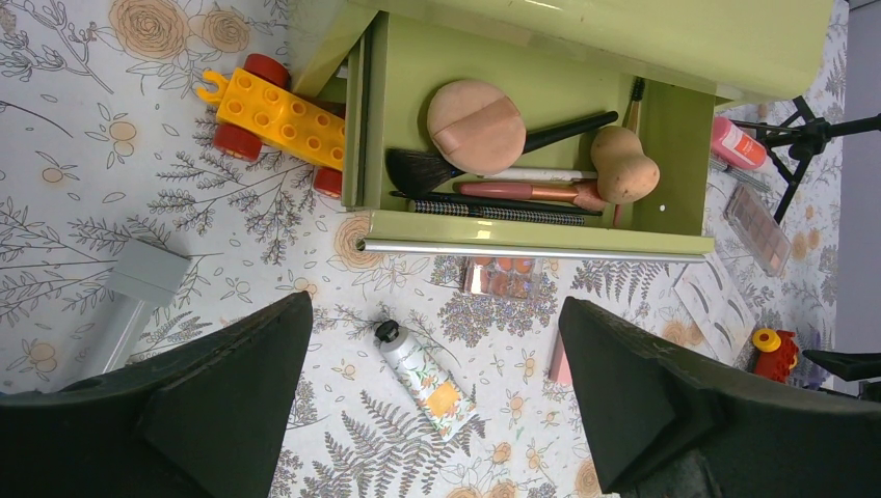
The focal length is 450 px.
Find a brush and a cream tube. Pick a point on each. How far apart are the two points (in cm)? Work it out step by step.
Brush: at (420, 170), depth ≈ 24.5 cm
Cream tube: at (445, 404), depth ≈ 34.8 cm
Offset in the image plane ≈ 16.3 cm
Depth offset = 34.8 - 24.5 = 10.3 cm
Total distance = √(offset in the image plane² + depth offset²) = √(16.3² + 10.3²) = 19.3 cm
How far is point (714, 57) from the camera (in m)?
0.224
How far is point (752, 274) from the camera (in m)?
0.553
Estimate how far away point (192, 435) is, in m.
0.077
